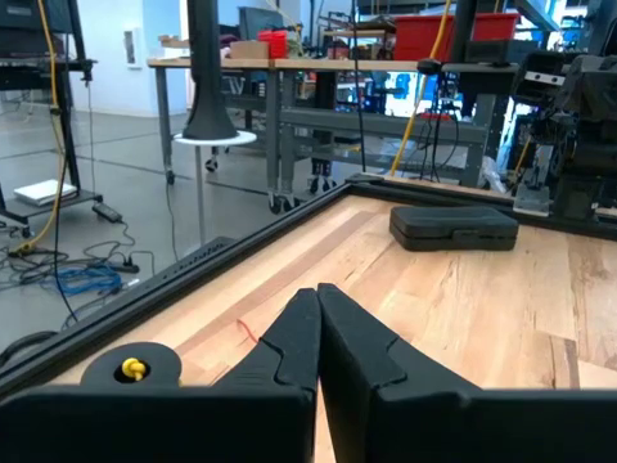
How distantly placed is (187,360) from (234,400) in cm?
33.5

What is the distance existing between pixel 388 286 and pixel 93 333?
310 millimetres

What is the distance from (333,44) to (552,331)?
8.887 feet

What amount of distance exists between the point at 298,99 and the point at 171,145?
4.135 feet

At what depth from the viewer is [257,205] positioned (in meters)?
3.07

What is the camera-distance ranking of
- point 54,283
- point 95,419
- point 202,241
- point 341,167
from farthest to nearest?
point 341,167
point 202,241
point 54,283
point 95,419

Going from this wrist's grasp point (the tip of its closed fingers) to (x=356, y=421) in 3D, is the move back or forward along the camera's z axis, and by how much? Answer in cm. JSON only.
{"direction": "back", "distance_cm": 4.0}

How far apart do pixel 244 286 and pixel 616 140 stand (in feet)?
1.80

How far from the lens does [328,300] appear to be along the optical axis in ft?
0.30

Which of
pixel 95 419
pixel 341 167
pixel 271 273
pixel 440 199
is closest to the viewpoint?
pixel 95 419

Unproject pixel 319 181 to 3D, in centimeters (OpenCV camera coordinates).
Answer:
(8.0, -39.7, 337.4)

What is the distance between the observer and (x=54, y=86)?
223.6 cm

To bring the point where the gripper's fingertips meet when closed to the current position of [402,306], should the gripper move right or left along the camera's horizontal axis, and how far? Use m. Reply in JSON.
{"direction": "right", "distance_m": 0.095}

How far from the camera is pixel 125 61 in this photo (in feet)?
18.36

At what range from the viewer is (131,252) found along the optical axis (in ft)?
7.24

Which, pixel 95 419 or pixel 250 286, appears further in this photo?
pixel 250 286

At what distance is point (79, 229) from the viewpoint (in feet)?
8.13

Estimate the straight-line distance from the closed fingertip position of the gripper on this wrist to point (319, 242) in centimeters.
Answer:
47.9

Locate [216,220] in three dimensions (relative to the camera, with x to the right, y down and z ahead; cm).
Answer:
(-62.0, -7.2, 275.6)

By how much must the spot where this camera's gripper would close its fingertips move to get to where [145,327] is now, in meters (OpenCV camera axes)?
(-0.155, 0.070, 0.270)

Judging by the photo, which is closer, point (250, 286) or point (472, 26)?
point (250, 286)

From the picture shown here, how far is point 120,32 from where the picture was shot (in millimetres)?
5484

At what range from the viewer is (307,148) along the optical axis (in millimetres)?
2894

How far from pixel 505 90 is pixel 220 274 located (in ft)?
2.76

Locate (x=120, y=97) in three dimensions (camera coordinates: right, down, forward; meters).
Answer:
(-2.690, -1.915, 5.749)

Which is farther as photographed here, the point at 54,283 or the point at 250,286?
the point at 54,283

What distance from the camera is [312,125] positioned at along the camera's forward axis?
8.665 ft
